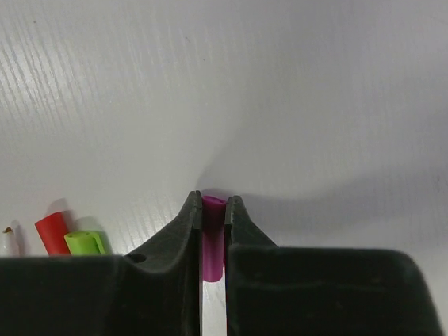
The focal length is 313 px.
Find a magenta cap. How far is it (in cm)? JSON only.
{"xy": [214, 238], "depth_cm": 14.2}
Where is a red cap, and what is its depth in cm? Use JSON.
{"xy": [50, 232], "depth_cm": 14.7}
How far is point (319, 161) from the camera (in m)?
0.144
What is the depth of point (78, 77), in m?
0.141
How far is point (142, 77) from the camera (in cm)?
14.0
